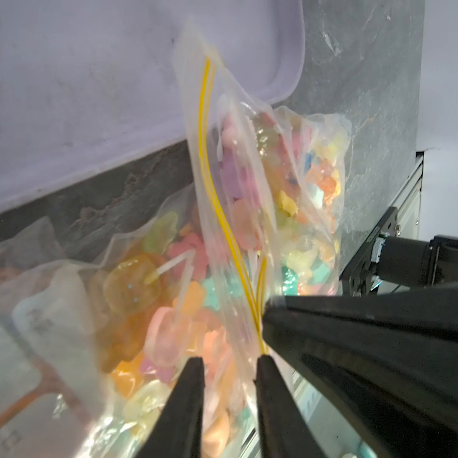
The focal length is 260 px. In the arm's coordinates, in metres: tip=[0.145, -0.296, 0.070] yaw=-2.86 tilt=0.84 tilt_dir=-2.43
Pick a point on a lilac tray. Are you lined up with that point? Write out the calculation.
Lilac tray: pixel (12, 97)
Going straight down, the gripper lands at: (181, 341)
Gap right in the image ~ -0.047 m
Gap up in the image ~ 0.090 m
Image right, in the arm's axes = (cos(yaw), sin(yaw)) = (cos(-2.86), sin(-2.86)) = (-0.961, -0.278)
Image up, in the arm's axes = (-sin(yaw), cos(yaw)) = (0.278, -0.961)
Move = gap right * image right + gap up * image up = -0.047 * (-0.961, -0.278) + 0.090 * (0.278, -0.961) = (0.070, -0.073) m
Goal = tip + move = (0.145, -0.296) + (0.070, -0.073) = (0.215, -0.369) m
Length of the move = sqrt(0.070**2 + (-0.073)**2) = 0.101 m
Lined up (within 0.02 m)? 0.101 >= 0.02, so no
